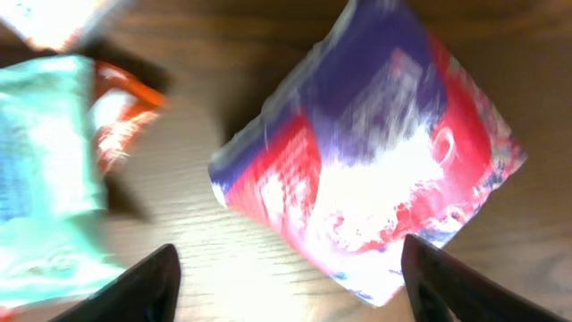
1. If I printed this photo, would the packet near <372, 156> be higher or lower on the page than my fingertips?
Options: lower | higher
higher
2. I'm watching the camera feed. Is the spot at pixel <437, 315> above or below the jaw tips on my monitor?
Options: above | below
below
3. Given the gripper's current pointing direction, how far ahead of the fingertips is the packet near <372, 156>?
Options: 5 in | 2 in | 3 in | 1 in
2 in
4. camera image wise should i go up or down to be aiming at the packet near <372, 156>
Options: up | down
up
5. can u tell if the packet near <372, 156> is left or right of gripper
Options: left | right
right
